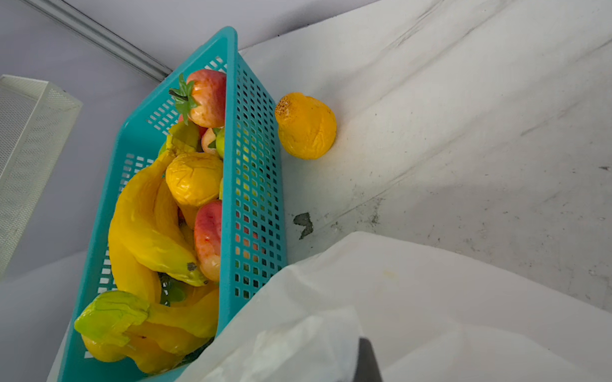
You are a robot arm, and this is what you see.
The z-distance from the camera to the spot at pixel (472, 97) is 282 mm.
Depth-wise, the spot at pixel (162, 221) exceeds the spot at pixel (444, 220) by 155 mm.
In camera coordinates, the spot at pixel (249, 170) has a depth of 349 mm.
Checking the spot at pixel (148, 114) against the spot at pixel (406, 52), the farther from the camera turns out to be the spot at pixel (148, 114).
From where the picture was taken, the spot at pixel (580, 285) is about 200 mm away.
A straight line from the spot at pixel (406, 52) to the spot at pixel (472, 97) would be 99 mm long.
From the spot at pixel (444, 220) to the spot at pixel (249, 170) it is 192 mm.
